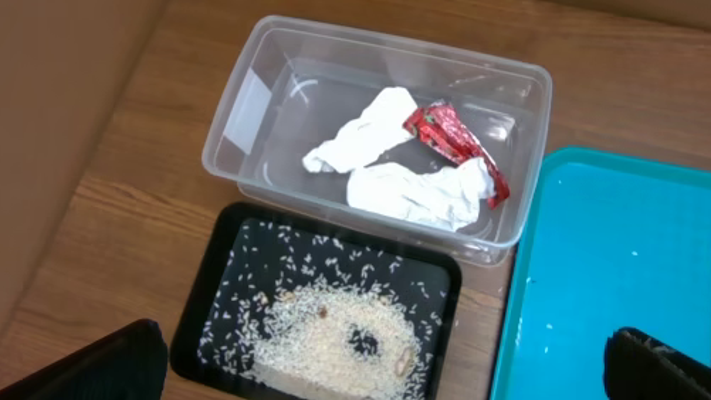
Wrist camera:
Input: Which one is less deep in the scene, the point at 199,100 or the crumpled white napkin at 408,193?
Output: crumpled white napkin at 408,193
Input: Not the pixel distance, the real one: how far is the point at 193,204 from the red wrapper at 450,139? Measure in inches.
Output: 12.3
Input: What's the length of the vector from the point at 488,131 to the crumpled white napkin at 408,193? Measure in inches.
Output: 4.8
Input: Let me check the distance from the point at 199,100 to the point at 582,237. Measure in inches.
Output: 19.3
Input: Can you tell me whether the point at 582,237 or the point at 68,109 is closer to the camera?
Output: point at 582,237
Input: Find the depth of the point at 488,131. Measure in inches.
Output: 20.6
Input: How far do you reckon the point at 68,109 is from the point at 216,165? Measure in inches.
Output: 8.9
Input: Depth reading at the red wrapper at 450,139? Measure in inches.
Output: 19.8
